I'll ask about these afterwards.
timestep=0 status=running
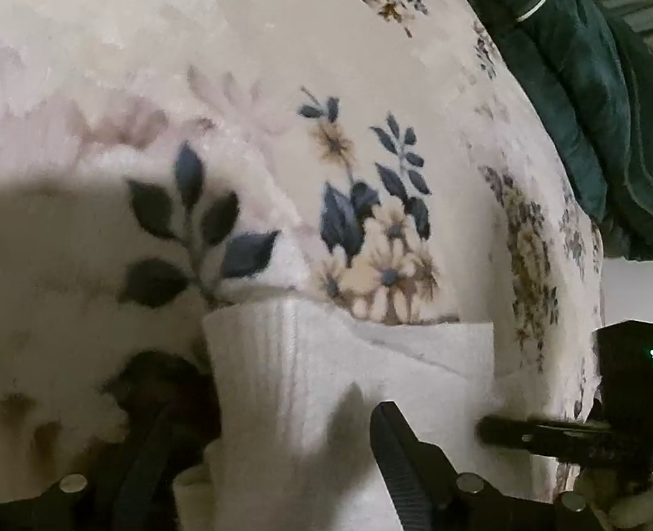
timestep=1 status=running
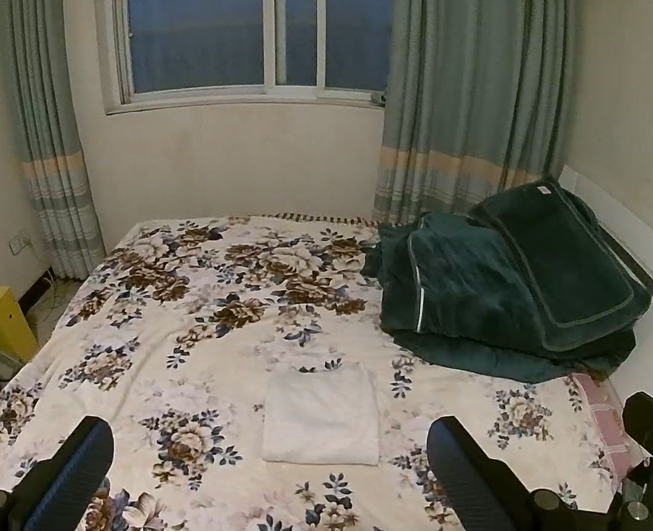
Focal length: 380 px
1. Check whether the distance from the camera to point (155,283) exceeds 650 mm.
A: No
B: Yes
B
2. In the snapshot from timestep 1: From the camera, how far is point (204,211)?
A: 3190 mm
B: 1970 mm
B
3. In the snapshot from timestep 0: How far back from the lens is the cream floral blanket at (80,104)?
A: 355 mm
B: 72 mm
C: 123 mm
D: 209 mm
C
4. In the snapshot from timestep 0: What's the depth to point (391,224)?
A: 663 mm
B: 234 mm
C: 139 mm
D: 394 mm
B
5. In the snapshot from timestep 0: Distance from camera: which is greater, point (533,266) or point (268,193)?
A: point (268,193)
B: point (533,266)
B
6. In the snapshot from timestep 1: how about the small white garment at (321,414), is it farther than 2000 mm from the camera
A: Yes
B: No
B
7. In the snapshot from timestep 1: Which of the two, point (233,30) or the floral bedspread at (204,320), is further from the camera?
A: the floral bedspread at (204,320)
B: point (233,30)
B
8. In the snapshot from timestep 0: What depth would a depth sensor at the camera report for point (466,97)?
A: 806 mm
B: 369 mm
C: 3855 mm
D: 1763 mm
B
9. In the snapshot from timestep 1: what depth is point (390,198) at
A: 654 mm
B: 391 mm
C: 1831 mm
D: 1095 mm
C
